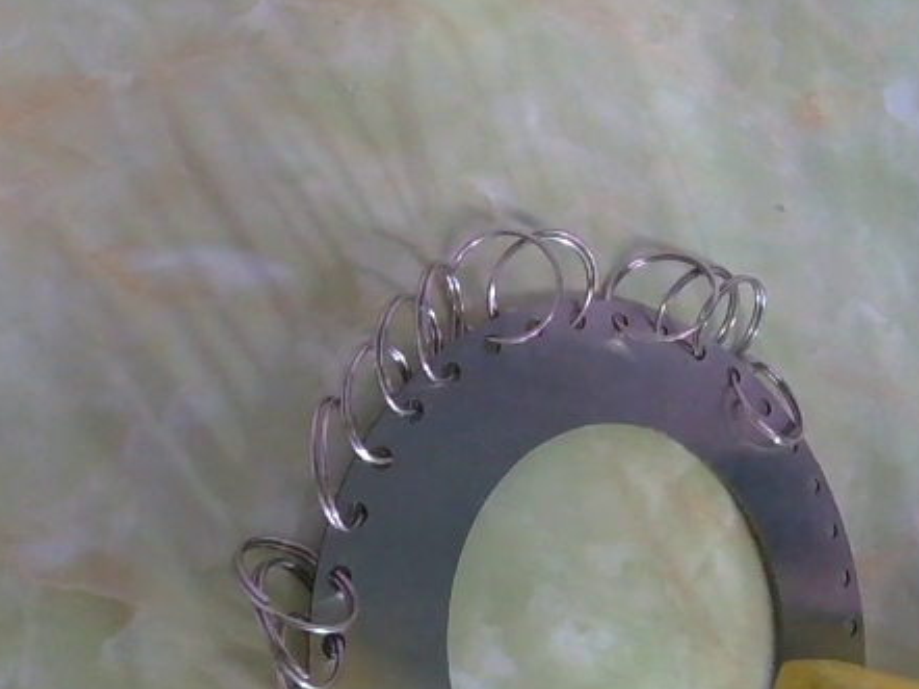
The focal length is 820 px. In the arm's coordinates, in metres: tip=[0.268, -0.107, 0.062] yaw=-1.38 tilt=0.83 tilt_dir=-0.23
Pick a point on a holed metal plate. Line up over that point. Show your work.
Holed metal plate: at (581, 375)
Going straight down, the gripper lands at: (244, 628)
Gap right in the picture ≈ 0.070 m
Gap up in the picture ≈ 0.052 m
Picture right, in the arm's axes = (cos(yaw), sin(yaw)) = (cos(-1.38), sin(-1.38)) = (0.190, -0.982)
Picture up, in the arm's axes = (-sin(yaw), cos(yaw)) = (0.982, 0.190)
Move = gap right × picture right + gap up × picture up = 0.070 × (0.190, -0.982) + 0.052 × (0.982, 0.190) = (0.064, -0.059) m
New position = tip + move = (0.268, -0.107) + (0.064, -0.059) = (0.332, -0.166) m
Length of the move = √(0.064² + (-0.059)²) = 0.087 m
Lined up before moving (within 0.02 m)? 0.087 ≥ 0.02, so no
